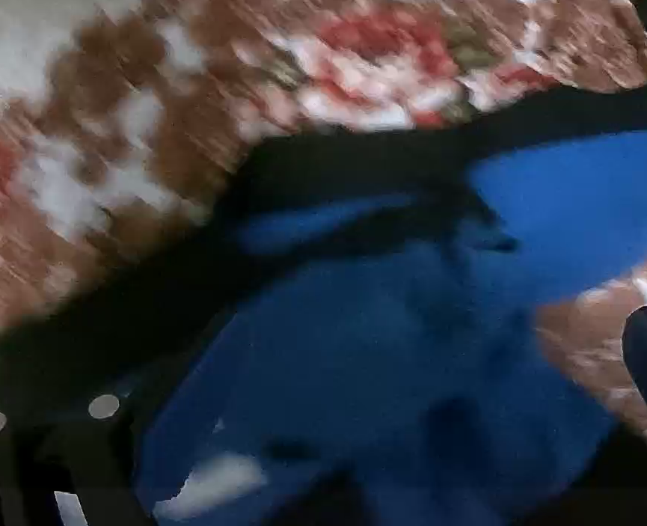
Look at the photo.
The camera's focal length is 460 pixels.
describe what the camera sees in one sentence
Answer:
A blurry close-up of blue and black material lying on a brown, floral-patterned surface with red and white flowers, with dark parts, likely the gripper's, at the lower left.
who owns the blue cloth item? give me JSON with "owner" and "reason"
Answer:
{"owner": null, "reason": "can't tell from the photo, nothing in view shows who it belongs to"}
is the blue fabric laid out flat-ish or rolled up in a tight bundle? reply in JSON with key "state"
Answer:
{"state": "laid out flat-ish"}
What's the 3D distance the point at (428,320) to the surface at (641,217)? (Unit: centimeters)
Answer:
Estimated: 22.4 cm.
